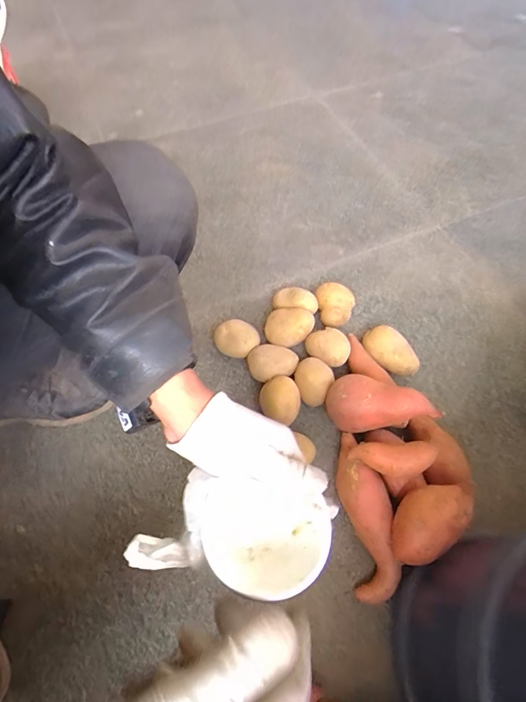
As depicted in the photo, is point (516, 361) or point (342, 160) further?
point (342, 160)

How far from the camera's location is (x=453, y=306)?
652mm

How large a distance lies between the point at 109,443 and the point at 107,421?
0.035 m

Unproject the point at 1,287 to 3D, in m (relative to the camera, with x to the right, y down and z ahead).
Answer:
(-0.237, -0.057, 0.332)

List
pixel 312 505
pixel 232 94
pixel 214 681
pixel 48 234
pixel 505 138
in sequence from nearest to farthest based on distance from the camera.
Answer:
pixel 214 681
pixel 48 234
pixel 312 505
pixel 505 138
pixel 232 94

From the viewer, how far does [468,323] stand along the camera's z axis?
64.1 cm

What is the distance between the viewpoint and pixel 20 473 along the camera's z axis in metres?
0.545

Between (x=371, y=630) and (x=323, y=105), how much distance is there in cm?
109.4

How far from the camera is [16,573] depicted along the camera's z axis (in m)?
0.484

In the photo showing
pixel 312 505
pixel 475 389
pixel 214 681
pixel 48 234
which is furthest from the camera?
pixel 475 389

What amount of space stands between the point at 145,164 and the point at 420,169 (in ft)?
2.195

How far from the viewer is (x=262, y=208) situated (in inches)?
31.06

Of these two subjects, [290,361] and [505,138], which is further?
[505,138]

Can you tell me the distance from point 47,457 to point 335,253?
0.611m

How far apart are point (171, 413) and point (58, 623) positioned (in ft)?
1.268

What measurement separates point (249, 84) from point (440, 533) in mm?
1190

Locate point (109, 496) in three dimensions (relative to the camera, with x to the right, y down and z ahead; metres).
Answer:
(-0.220, 0.208, 0.526)

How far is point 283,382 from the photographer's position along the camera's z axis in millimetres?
542

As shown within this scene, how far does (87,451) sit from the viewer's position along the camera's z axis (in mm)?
553

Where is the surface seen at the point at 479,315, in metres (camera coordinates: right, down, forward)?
(0.382, -0.063, 0.648)

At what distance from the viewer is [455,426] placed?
56.5cm

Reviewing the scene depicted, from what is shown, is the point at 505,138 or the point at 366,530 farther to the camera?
the point at 505,138

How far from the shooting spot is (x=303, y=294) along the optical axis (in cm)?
61.8
